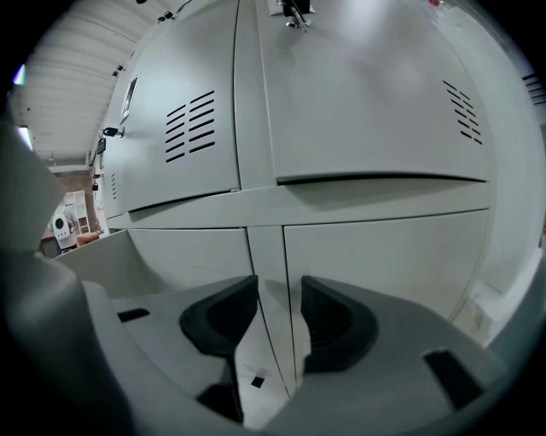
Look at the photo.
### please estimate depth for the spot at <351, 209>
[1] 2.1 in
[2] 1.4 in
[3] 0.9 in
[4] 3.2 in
[4]

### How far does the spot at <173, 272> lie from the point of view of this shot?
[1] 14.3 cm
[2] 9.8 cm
[1]

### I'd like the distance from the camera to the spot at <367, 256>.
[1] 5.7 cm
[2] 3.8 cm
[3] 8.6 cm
[3]

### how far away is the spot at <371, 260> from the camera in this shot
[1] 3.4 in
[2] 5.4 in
[1]

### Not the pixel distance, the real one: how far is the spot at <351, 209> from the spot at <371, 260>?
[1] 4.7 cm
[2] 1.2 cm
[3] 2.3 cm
[1]

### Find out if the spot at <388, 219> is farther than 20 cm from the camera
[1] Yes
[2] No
[2]

